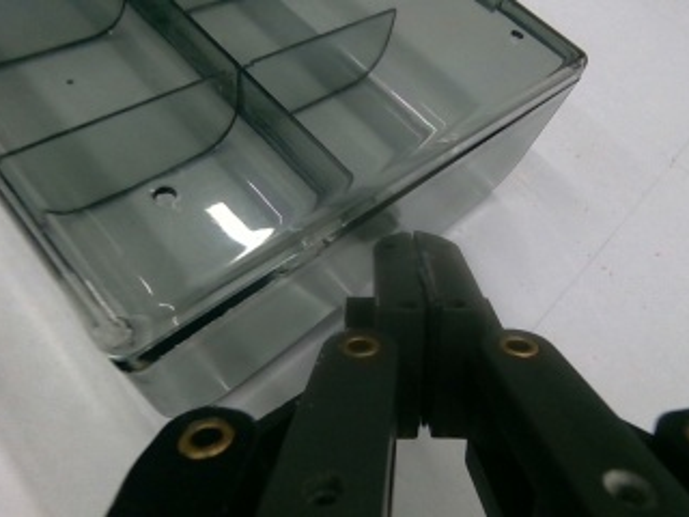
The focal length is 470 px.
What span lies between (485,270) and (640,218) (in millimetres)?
68

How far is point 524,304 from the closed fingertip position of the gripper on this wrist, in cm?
4.1

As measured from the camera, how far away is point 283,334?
0.10 meters

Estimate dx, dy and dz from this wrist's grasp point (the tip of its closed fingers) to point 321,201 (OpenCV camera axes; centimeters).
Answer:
(-2.2, -2.2, 1.9)

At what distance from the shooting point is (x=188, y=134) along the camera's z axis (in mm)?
140

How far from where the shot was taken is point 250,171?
0.14 m

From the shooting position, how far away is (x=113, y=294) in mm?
114

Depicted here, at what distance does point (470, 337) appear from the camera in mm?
73

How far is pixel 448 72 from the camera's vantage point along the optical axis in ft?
0.48

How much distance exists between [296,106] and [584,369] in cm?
11.7

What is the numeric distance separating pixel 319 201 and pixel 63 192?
6.6cm

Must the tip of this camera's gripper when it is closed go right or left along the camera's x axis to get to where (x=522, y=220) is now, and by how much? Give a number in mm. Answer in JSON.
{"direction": "right", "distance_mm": 41}

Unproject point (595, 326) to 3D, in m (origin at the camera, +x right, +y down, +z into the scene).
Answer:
(0.073, 0.020, 0.132)

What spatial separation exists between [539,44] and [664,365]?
97 millimetres

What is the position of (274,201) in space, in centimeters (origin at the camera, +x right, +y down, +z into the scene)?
(-1.9, -1.6, 13.3)

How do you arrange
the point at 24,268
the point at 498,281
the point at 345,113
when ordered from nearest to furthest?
the point at 24,268 < the point at 498,281 < the point at 345,113

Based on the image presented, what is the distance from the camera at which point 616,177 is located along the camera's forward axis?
0.17 m

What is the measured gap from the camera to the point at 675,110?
0.636ft

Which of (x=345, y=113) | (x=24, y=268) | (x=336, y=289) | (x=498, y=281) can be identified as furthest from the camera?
(x=345, y=113)

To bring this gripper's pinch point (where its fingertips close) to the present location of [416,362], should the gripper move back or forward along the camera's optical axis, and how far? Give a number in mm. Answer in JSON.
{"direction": "back", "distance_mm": 37}

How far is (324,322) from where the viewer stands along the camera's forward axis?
0.343ft

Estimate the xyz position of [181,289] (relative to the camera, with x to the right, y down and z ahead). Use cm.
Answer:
(-4.0, 0.8, 11.7)

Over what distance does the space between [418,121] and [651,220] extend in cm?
8.9

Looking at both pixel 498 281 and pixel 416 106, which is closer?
pixel 498 281

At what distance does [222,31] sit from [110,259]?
0.309ft

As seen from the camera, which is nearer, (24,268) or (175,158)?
(24,268)

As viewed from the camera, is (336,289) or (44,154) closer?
(336,289)
